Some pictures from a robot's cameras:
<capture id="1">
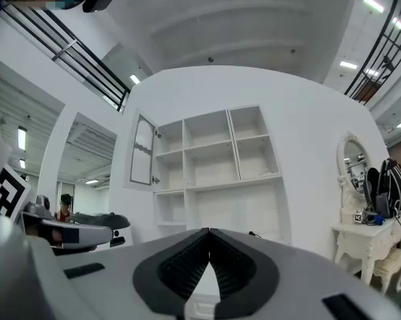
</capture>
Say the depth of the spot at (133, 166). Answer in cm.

I'd say 82.0 cm.

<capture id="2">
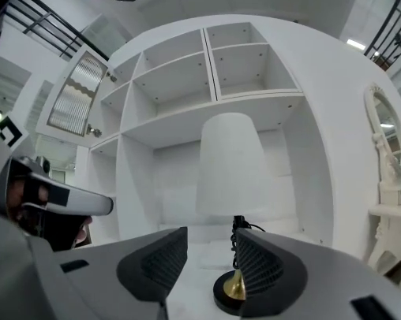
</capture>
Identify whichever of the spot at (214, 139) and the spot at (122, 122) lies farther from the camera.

That would be the spot at (122, 122).

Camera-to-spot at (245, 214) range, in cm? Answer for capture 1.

Maybe 94.0 cm.

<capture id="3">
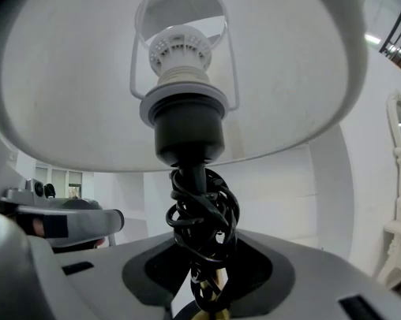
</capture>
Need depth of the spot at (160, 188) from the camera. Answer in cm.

It's roughly 52.5 cm from the lens.

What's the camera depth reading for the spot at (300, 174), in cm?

Its depth is about 46.7 cm.

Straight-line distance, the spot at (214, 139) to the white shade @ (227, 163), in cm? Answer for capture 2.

Looks like 5.2 cm.

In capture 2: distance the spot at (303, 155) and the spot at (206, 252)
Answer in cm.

That's roughly 56.5 cm.

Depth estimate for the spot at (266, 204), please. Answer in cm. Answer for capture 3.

Its depth is about 50.8 cm.

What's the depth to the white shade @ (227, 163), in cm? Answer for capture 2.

Approximately 18.6 cm.

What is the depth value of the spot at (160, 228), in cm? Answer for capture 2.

The depth is 59.4 cm.

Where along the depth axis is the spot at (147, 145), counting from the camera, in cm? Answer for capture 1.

Depth: 103.7 cm.

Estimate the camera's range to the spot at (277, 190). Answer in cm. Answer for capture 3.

50.1 cm, roughly.

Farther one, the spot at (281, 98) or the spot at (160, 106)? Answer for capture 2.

That's the spot at (160, 106).

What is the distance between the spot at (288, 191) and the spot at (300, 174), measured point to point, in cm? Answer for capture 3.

Best guess: 10.7 cm.

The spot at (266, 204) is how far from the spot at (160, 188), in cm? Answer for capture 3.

approx 52.0 cm

